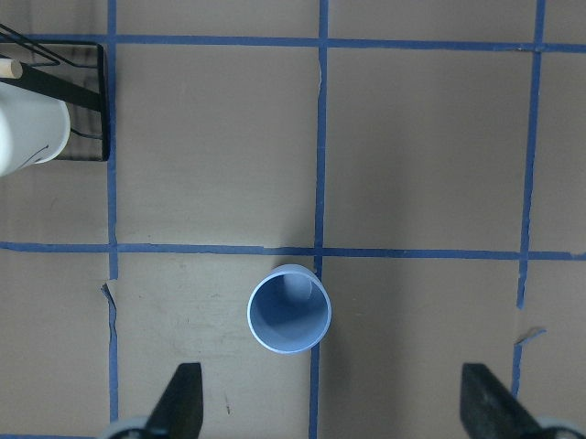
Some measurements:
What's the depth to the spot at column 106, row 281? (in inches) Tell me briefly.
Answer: Estimated at 19.8 in.
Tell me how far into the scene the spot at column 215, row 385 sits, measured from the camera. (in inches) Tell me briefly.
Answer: About 20.2 in from the camera.
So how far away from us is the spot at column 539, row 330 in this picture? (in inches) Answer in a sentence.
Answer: I'd estimate 19.8 in.
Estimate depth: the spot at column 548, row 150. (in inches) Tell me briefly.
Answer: Maybe 19.2 in.
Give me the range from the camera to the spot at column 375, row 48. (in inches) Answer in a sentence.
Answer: I'd say 18.9 in.
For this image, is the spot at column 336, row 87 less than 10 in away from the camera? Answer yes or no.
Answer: no
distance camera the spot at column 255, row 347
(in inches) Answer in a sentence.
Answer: It's 20.1 in away.
